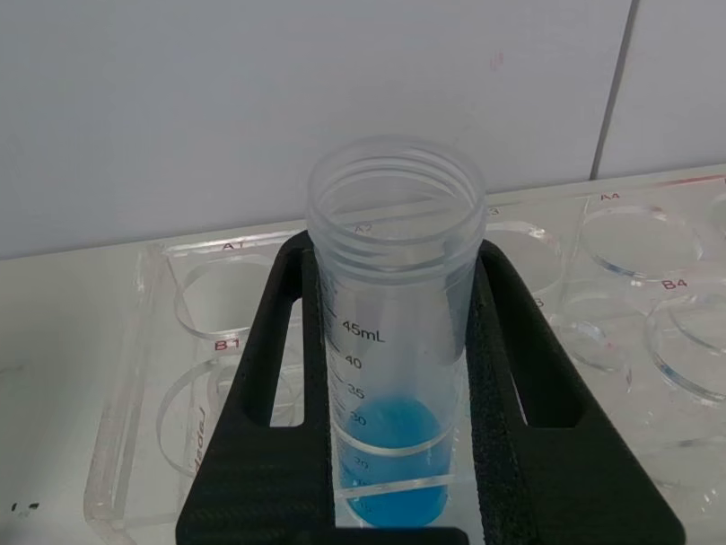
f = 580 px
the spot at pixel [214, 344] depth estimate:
24.4 cm.
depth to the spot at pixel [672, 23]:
24.6 cm.
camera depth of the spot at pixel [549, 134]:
27.6 cm.
